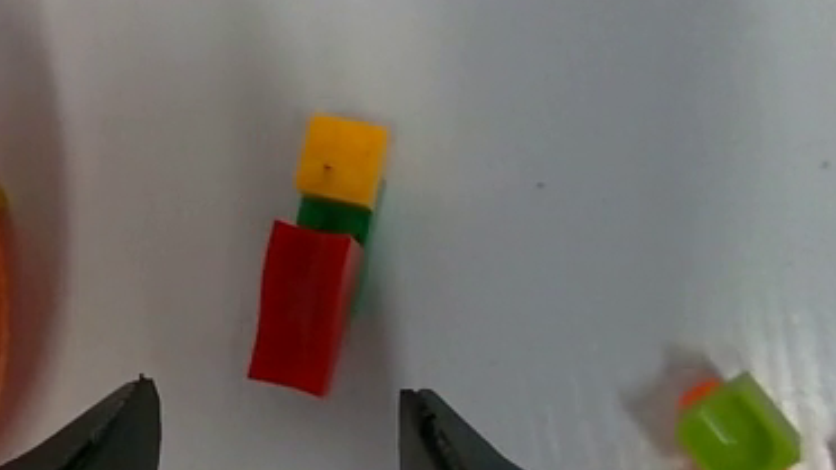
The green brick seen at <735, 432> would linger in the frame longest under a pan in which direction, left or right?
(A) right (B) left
(A) right
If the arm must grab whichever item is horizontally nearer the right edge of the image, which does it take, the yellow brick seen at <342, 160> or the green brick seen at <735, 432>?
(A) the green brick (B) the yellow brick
(A) the green brick
